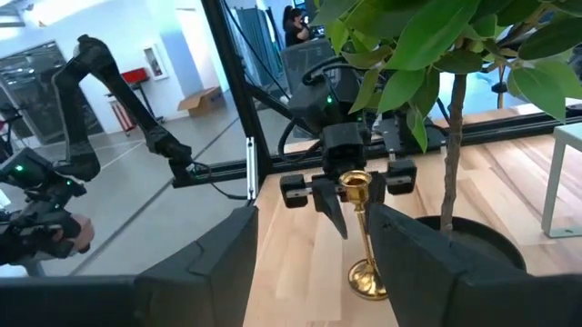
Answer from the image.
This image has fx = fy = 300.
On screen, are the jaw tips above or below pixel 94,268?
above
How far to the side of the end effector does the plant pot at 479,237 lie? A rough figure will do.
right 18 centimetres
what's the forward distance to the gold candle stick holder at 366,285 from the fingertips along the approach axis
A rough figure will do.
20 centimetres
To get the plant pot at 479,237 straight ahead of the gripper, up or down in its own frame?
down
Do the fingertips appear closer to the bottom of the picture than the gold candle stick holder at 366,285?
no
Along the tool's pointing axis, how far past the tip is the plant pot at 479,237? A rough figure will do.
16 centimetres
